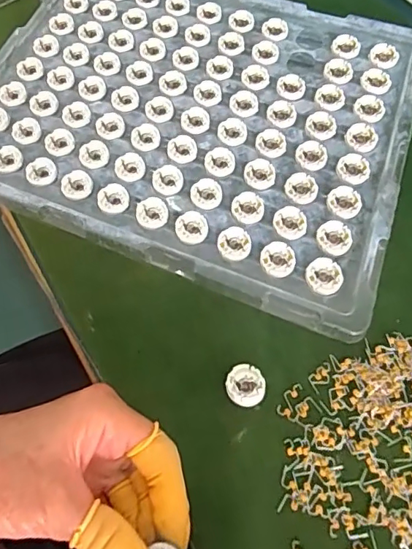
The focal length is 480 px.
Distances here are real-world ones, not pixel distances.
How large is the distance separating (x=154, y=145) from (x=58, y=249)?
4.13 inches

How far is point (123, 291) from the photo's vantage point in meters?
0.338

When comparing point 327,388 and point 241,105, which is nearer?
point 327,388

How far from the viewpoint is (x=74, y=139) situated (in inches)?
14.12

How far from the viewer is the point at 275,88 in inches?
14.32

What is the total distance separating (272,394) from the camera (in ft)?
1.061

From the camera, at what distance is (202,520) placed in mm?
310

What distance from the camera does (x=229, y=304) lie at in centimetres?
33.5

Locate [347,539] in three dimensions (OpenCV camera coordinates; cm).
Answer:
(7.4, 13.2, 30.6)

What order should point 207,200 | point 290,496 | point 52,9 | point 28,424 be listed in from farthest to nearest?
point 52,9 → point 207,200 → point 290,496 → point 28,424

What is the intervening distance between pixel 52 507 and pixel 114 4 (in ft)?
1.230

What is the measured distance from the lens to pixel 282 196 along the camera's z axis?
0.343 metres

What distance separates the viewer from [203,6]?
0.385 metres

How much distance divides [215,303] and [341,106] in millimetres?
181

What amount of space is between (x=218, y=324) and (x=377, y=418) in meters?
0.106

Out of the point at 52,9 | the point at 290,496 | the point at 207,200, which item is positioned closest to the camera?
the point at 290,496

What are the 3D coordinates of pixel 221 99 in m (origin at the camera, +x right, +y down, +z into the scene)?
(0.013, -0.142, 0.364)

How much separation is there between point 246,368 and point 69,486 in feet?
0.391

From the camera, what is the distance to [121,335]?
1.090 ft

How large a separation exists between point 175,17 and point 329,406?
32.7 centimetres

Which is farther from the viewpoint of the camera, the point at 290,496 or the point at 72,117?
the point at 72,117

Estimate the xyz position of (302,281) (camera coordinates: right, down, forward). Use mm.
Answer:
(63, 0, 328)

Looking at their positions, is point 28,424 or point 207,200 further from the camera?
point 207,200
